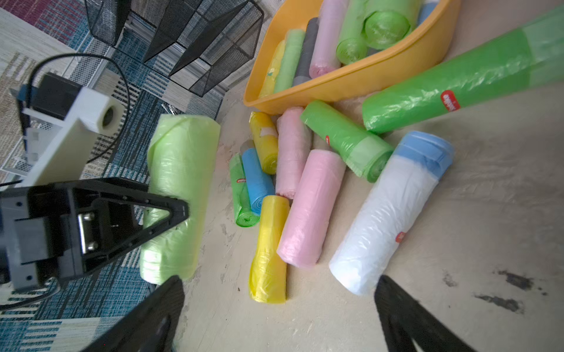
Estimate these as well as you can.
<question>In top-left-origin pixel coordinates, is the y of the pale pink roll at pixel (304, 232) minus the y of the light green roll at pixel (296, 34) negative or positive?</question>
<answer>positive</answer>
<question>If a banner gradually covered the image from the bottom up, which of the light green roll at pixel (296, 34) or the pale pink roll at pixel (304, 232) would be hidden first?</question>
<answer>the pale pink roll</answer>
